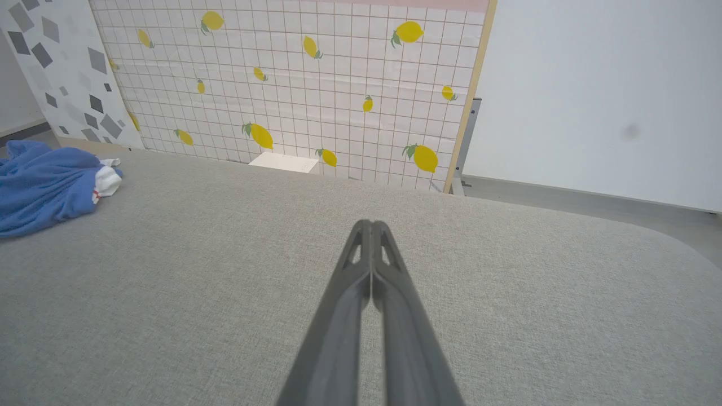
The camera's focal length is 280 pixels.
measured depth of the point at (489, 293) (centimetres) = 26.1
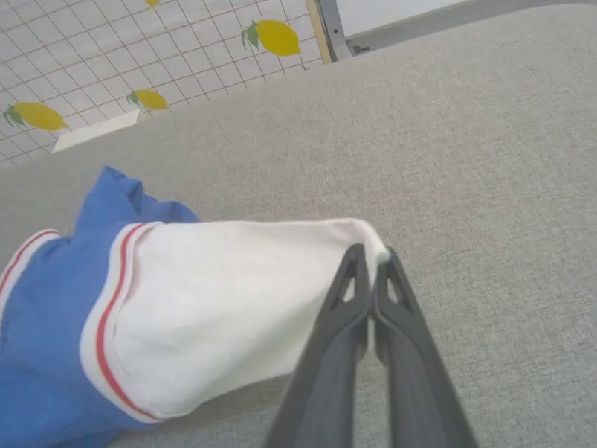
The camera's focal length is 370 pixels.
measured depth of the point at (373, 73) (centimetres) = 33.0
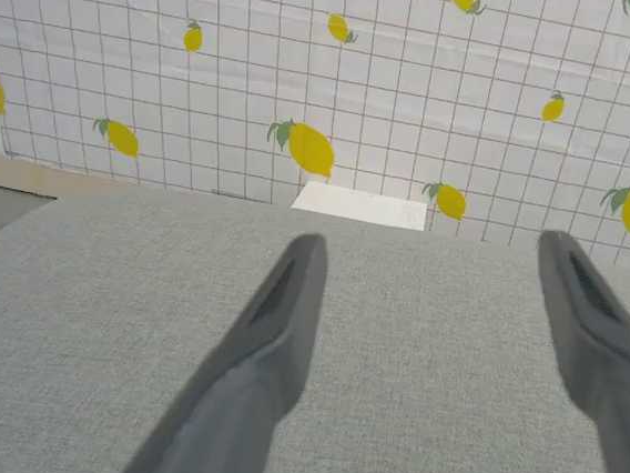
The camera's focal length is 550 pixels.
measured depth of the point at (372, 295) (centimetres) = 34.3
